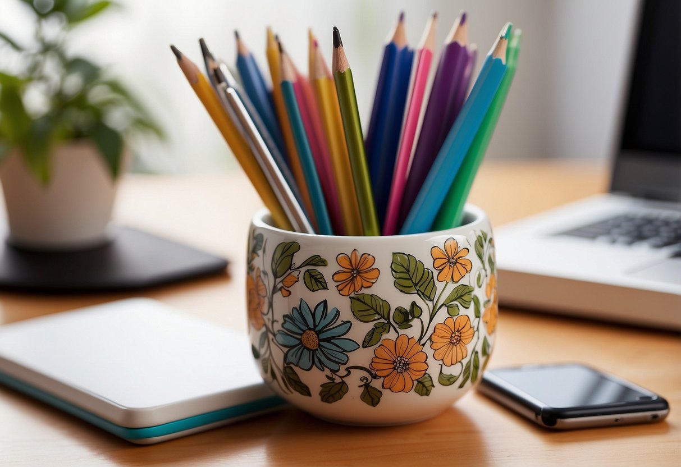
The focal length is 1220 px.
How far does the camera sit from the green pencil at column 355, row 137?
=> 48.5 centimeters.
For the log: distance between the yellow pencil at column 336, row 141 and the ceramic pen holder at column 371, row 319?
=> 7.9 centimeters.
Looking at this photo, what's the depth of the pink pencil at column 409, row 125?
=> 51.0 centimeters.
